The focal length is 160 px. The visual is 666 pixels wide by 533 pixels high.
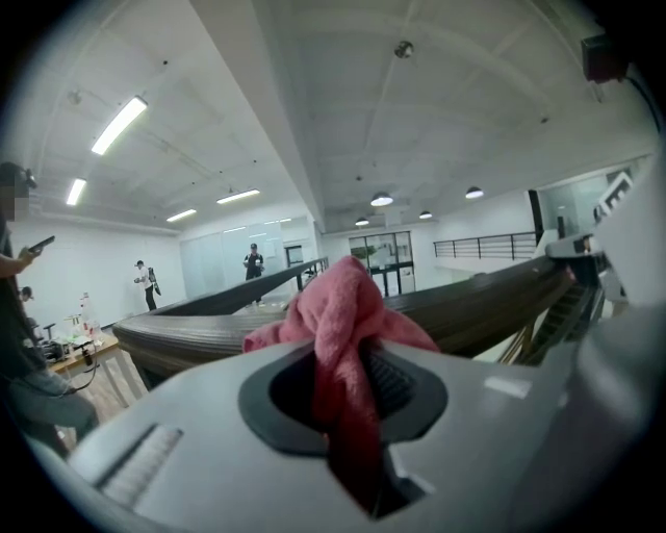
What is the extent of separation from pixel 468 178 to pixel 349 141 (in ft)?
15.041

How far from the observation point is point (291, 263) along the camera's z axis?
7723mm

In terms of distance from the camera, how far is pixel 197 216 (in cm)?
436.1

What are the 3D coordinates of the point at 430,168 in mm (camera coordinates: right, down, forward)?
(3146, -2983, 4196)

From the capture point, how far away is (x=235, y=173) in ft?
11.341

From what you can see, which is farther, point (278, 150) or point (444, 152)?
point (444, 152)

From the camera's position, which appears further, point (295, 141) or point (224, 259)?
point (224, 259)

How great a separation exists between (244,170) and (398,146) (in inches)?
158.65

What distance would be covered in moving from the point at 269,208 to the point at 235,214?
117.7 centimetres

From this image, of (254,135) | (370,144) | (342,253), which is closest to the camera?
(254,135)

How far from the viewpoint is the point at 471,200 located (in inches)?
180.85

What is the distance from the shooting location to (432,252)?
7699 mm

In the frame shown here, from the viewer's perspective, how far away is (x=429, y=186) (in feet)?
17.934

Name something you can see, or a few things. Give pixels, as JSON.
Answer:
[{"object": "cloth", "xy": [349, 322]}, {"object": "handrail", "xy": [186, 333]}]

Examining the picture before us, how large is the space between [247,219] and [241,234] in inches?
20.86

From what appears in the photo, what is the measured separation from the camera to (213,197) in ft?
13.899

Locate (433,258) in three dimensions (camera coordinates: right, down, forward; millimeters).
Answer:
(5444, -27, 7705)

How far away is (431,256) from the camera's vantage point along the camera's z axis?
771.2cm
